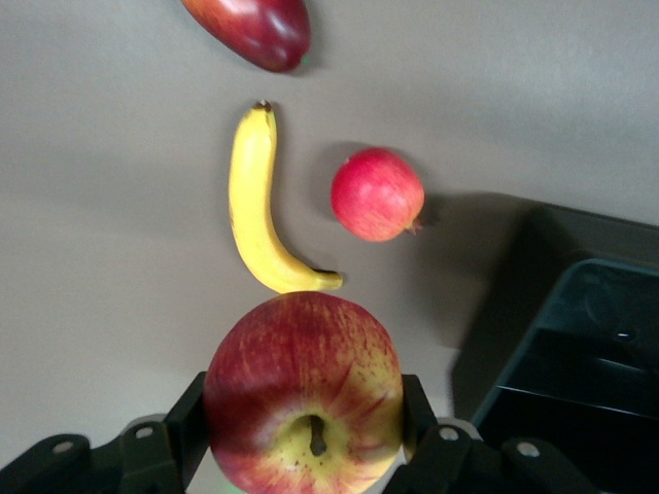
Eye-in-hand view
Q: If I put my fingers on the left side of the banana located at (271,262), from the camera's view, are they between the banana located at (271,262) and the pink-red round fruit located at (378,196)?
A: no
Q: Does the banana located at (271,262) sit sideways between the pink-red round fruit located at (378,196) and the image's left edge?
A: yes
Q: If the gripper traveled in a straight line from the camera to each object, which trip would be shorter, the banana located at (271,262) or the apple located at (303,385)?
A: the apple
Q: If the apple located at (303,385) gets picked up only if it is not closer to the camera than the pink-red round fruit located at (378,196), does the apple located at (303,385) get picked up?
A: no
